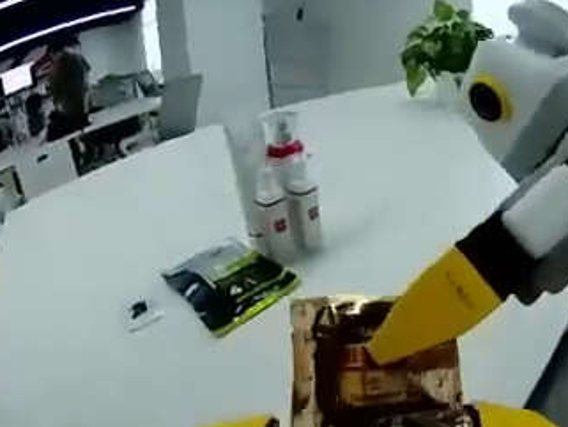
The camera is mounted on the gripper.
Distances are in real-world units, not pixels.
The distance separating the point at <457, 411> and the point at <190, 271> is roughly 398 mm.
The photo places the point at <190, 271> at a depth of 458 mm.
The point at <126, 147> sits 2356 mm from the camera.
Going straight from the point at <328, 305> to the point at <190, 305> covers 309 mm.
